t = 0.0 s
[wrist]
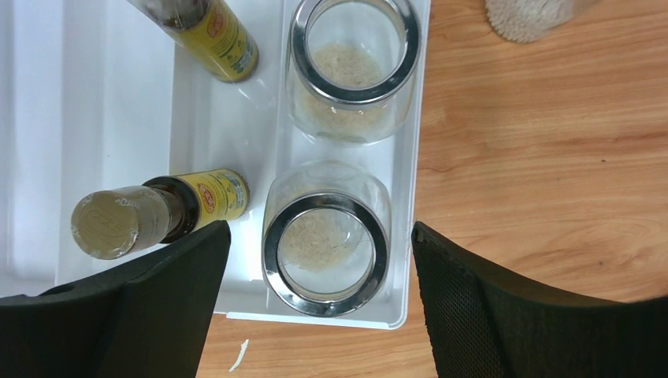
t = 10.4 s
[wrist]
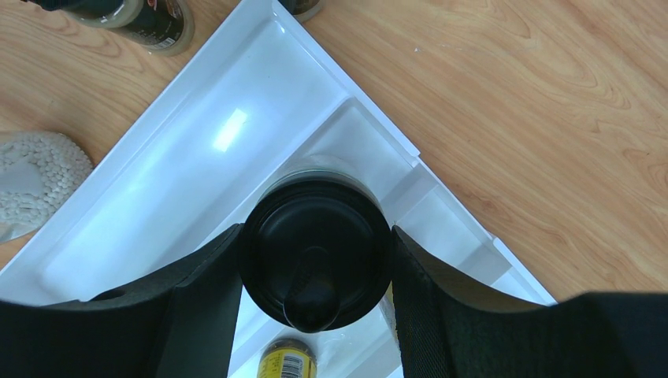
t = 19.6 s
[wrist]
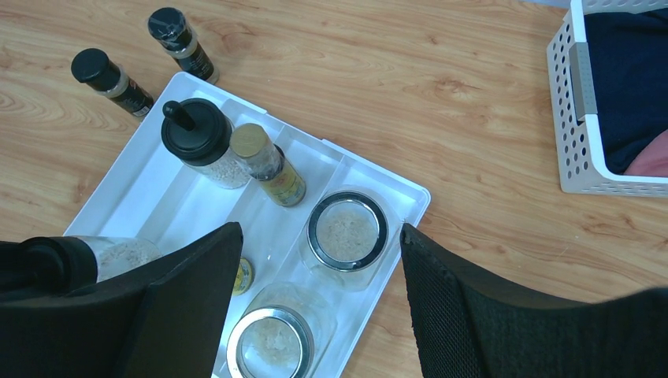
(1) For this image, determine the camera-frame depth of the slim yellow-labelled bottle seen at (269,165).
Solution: 284 millimeters
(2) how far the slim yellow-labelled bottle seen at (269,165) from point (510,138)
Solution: 295 millimeters
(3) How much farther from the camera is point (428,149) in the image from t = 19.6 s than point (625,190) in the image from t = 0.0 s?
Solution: 125 millimeters
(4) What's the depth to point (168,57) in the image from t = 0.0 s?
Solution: 280 millimeters
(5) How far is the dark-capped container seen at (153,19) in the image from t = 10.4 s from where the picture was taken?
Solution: 179 millimeters
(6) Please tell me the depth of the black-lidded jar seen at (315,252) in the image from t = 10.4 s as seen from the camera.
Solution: 125 millimeters
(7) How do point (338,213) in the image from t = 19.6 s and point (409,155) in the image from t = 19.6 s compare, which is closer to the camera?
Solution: point (338,213) in the image from t = 19.6 s
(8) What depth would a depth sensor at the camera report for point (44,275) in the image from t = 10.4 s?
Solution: 251 millimeters
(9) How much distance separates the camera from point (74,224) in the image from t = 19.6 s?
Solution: 383 millimeters
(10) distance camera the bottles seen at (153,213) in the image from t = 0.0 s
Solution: 144 millimeters
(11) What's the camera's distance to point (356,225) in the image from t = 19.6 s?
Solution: 287 millimeters
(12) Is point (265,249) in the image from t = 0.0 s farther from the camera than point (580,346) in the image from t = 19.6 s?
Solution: yes
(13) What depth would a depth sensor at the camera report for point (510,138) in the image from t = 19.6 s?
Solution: 403 millimeters
